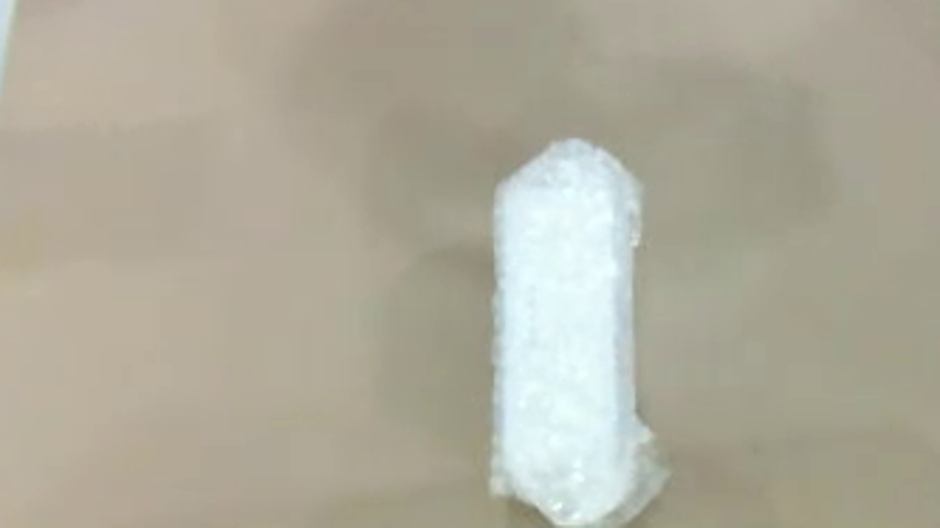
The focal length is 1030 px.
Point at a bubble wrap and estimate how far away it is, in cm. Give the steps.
Location: (571, 441)
Edges: (495, 340), (633, 340)
Size in the image = 633 - 495 = 138 px
Actual size: about 5.8 cm
Distance from the camera = focal length * actual size / size in the image = 1030 * 5.8 / 138 = 43.3 cm
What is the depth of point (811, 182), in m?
0.547
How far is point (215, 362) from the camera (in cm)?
50.2
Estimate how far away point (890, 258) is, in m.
0.536
